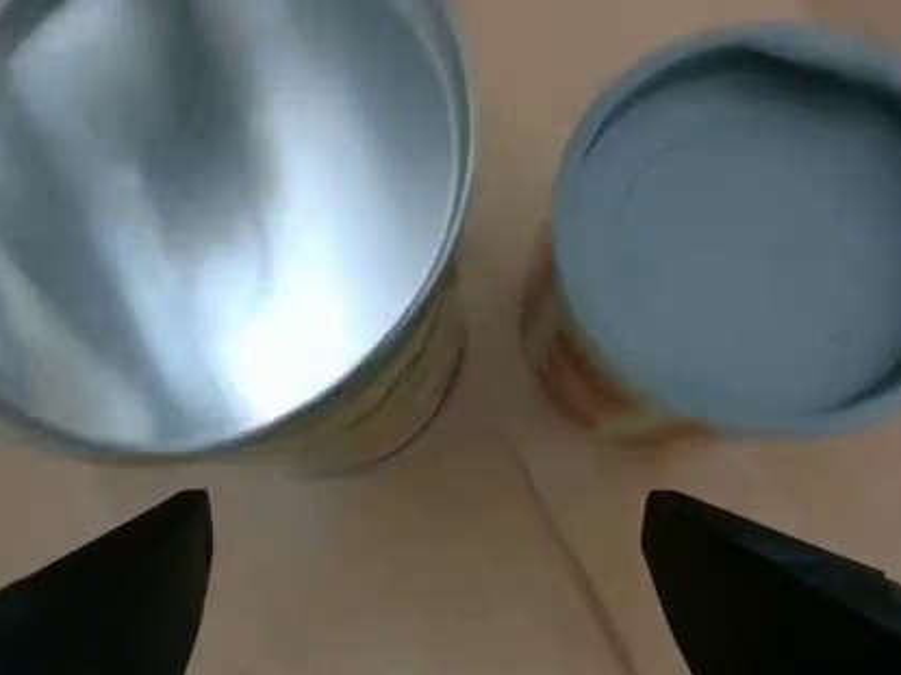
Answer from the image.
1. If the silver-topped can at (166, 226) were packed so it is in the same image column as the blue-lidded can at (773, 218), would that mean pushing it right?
yes
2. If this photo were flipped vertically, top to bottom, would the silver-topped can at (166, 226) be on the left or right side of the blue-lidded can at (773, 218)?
left
